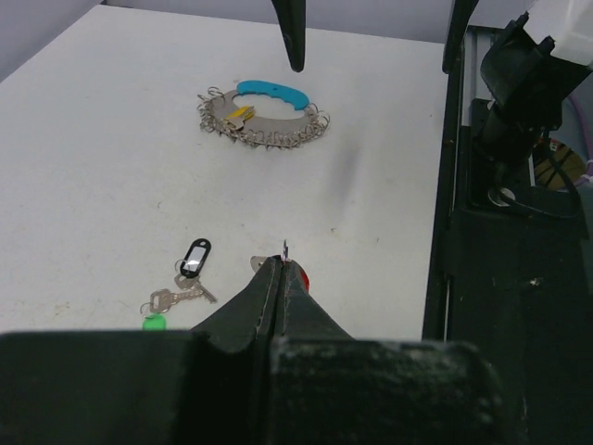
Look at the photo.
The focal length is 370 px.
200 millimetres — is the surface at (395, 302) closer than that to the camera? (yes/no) no
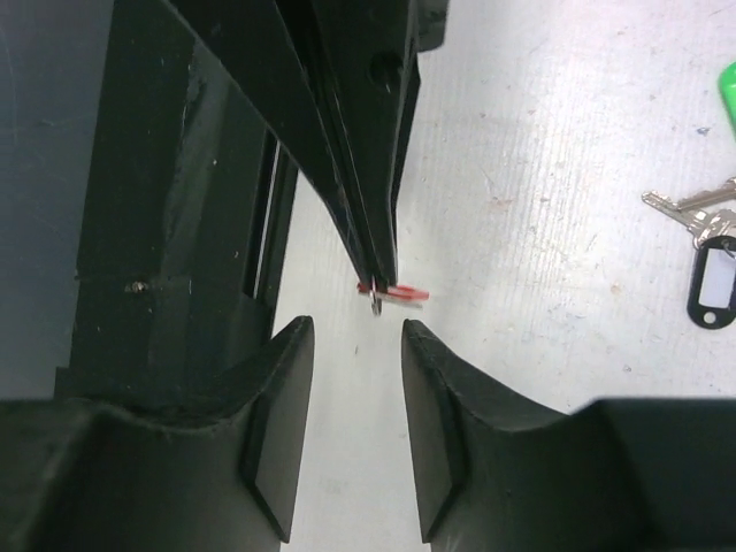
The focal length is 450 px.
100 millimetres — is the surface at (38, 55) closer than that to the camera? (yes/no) no
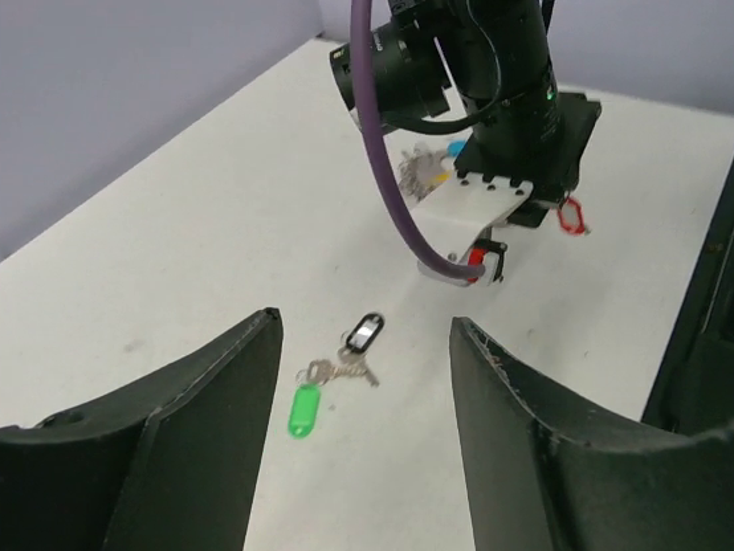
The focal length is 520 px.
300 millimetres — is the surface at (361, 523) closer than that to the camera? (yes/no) no
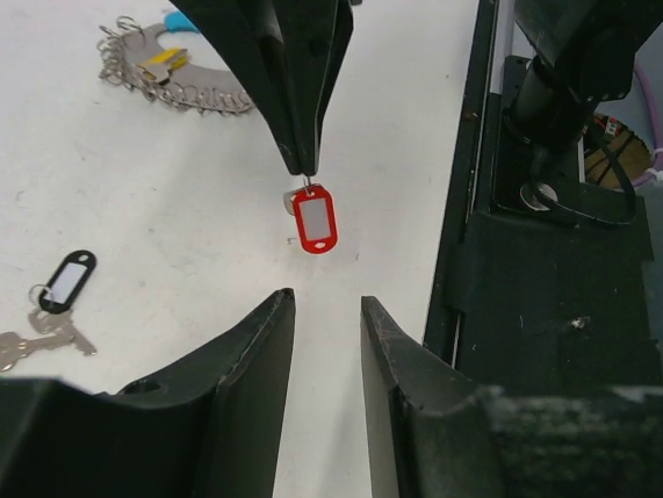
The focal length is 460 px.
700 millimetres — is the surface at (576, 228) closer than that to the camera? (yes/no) yes
